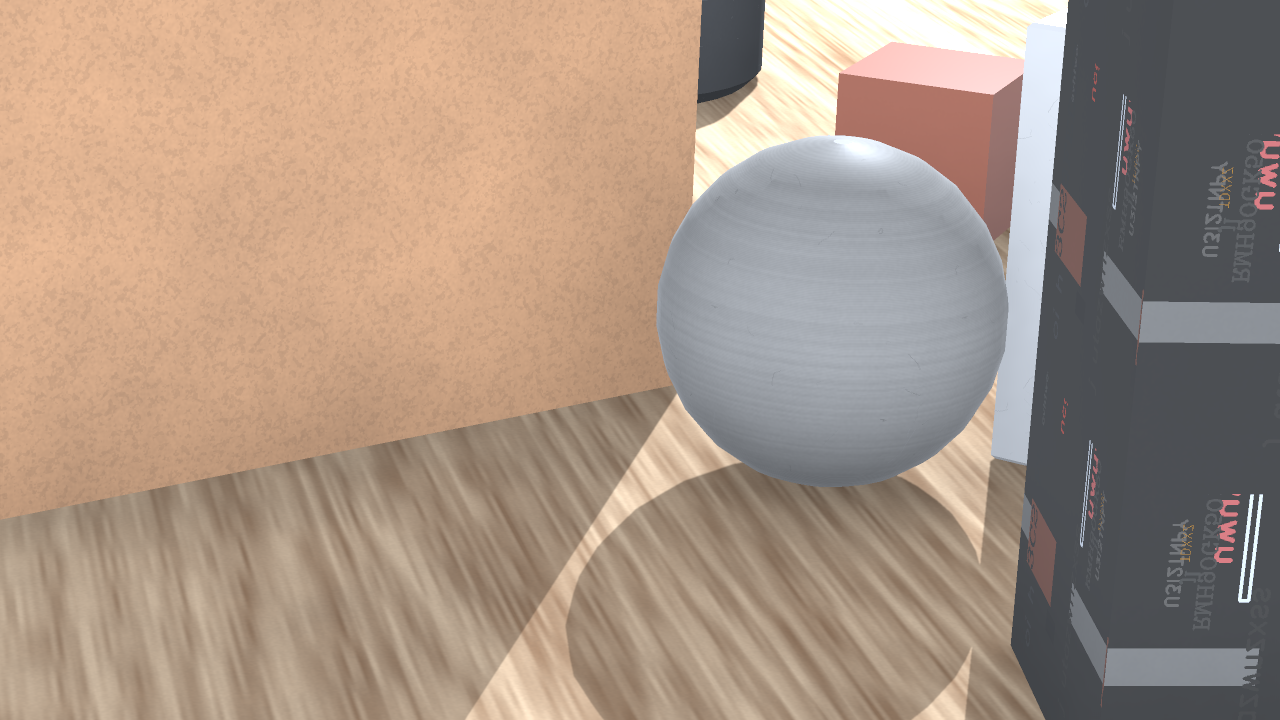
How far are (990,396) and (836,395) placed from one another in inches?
3.74

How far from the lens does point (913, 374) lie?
20.73 inches

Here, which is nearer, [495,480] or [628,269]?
[495,480]

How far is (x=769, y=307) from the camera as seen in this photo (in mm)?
524

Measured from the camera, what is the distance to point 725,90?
837 mm

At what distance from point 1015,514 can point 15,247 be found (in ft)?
0.63

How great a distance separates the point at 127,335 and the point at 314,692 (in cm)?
9.6

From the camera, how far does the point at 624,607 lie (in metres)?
0.50

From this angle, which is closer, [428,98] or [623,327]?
[428,98]

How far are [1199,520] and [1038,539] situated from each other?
54 mm

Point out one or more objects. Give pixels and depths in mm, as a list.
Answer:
- ball (832, 311): 521 mm

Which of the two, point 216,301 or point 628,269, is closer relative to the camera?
point 216,301

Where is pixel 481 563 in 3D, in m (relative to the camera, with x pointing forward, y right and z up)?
(0.519, -0.028, -0.036)

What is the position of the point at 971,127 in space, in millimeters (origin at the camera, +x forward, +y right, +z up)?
(701, 80, 56)

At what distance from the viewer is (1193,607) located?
1.399 feet

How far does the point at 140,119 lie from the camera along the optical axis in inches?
20.53

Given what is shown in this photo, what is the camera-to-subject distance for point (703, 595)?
510 mm

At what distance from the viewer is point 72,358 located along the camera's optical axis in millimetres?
528
